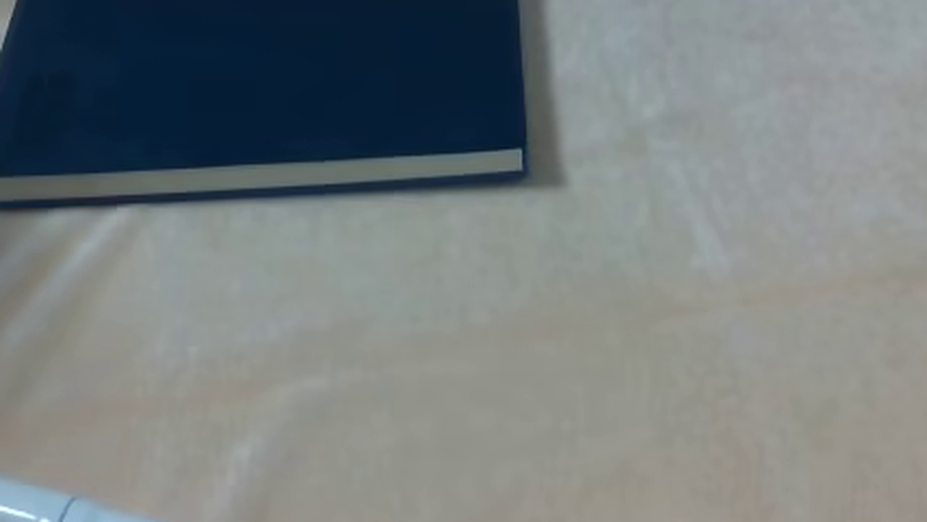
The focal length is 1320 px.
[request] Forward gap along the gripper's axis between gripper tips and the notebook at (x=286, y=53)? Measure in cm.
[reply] 40.2 centimeters
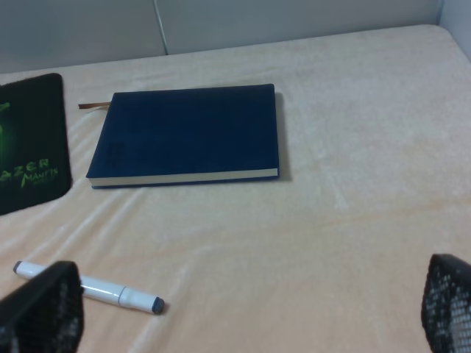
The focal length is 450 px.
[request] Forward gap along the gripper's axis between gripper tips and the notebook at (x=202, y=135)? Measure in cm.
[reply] 40.1 centimeters
